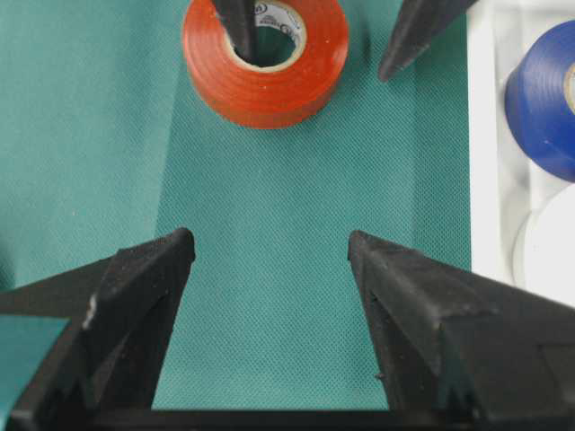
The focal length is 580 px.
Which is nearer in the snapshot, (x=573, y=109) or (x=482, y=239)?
(x=482, y=239)

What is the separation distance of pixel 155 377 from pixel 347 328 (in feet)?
0.440

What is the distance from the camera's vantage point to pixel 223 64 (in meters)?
0.252

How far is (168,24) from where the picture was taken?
0.281 meters

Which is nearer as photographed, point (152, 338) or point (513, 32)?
point (152, 338)

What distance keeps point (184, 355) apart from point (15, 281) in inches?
3.11

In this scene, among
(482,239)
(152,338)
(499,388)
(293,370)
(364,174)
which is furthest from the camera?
(364,174)

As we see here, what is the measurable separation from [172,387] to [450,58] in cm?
19.7

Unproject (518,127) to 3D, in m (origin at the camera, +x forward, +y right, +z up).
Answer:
(0.263, 0.106, 0.044)

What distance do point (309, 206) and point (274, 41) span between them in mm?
82

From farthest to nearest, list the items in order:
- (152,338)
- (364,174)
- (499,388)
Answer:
1. (364,174)
2. (152,338)
3. (499,388)

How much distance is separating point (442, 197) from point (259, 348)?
10.6 cm

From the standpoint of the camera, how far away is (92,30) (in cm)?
27.8

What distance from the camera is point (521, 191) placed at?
26.4 centimetres

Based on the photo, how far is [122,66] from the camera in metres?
0.274

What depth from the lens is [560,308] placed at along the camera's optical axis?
92 mm

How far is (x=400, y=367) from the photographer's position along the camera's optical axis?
0.122 m

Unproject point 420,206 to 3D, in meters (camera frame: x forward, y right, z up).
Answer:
(0.262, 0.061, 0.008)

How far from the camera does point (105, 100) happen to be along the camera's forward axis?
10.64 inches

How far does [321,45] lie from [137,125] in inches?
3.56

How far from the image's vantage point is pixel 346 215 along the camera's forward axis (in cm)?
26.1

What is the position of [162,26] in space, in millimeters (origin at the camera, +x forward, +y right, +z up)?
(280, -58, 95)

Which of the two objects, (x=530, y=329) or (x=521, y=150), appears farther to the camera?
(x=521, y=150)
